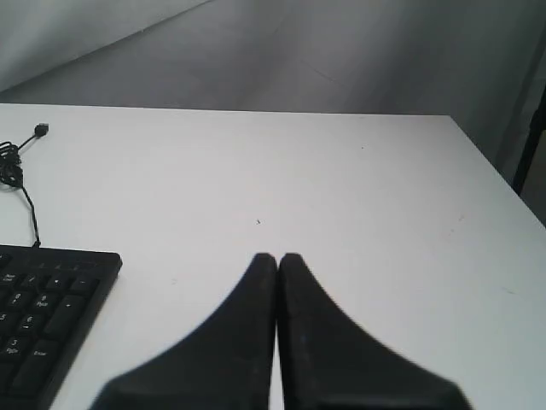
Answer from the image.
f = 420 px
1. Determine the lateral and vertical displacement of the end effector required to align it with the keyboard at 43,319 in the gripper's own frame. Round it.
You'd move 6 inches left and 5 inches down.
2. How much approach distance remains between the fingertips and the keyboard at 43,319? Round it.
About 6 inches, forward only.
